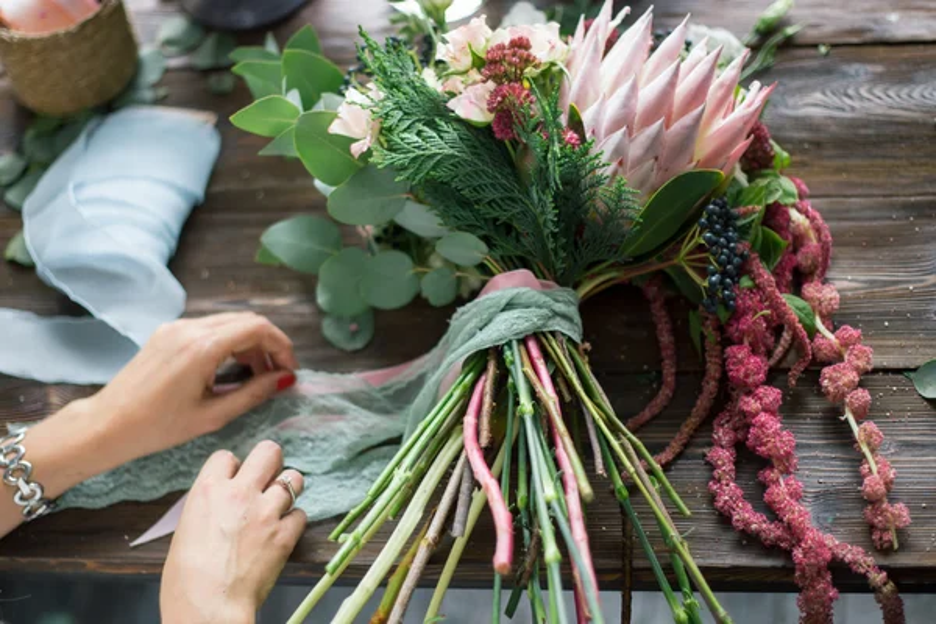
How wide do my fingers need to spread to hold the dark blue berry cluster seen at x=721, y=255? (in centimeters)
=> 2.8 centimeters
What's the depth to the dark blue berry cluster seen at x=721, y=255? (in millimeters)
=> 1015 millimeters
